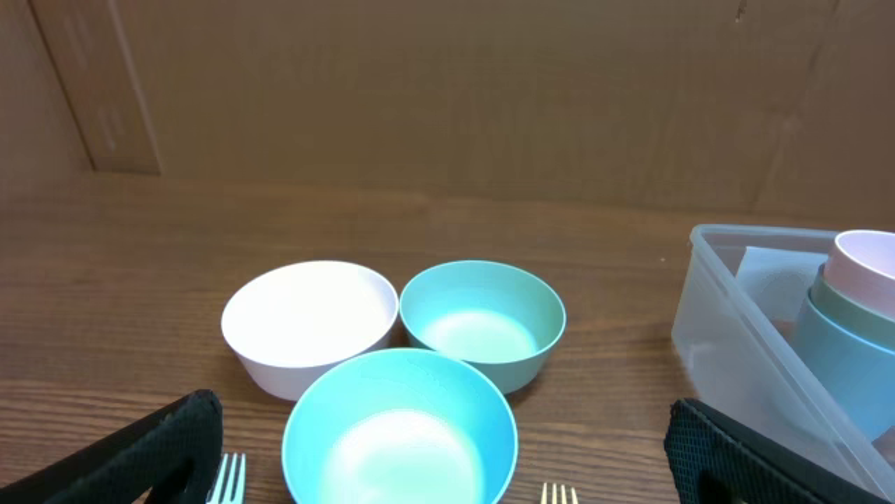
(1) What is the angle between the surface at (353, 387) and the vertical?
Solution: about 17°
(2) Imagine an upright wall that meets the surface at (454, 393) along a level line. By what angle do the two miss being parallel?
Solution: about 19°
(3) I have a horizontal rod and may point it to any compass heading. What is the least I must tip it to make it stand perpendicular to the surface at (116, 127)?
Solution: about 1°
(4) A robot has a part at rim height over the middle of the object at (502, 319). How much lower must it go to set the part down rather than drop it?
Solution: about 1.8 in
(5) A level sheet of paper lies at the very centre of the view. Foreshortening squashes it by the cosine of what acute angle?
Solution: about 60°
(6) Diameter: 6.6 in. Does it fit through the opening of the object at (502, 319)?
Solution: no
